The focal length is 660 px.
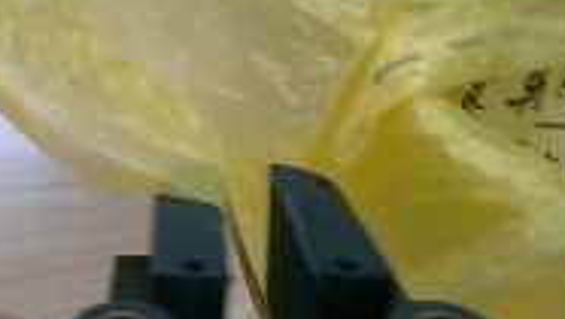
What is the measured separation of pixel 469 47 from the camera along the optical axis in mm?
171

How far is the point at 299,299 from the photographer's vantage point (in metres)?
0.086

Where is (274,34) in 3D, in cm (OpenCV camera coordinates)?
(-0.2, -3.0, 16.0)

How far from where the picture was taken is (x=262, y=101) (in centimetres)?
15.7

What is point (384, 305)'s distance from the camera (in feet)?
0.265

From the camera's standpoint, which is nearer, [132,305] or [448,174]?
[132,305]

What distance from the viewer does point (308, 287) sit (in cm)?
8.3

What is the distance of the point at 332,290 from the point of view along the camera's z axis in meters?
0.080

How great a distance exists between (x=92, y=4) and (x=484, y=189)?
92mm

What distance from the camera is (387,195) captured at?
0.510 feet

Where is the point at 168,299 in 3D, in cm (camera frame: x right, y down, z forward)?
(-1.4, 1.7, 7.8)

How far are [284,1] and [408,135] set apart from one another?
0.043 m

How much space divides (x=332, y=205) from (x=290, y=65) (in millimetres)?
70

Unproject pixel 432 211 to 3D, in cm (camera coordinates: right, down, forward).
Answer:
(3.2, 1.1, 15.1)

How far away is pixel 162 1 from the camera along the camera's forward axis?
0.494 feet

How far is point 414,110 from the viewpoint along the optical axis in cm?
15.4

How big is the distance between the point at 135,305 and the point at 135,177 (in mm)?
52

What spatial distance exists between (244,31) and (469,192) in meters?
0.062
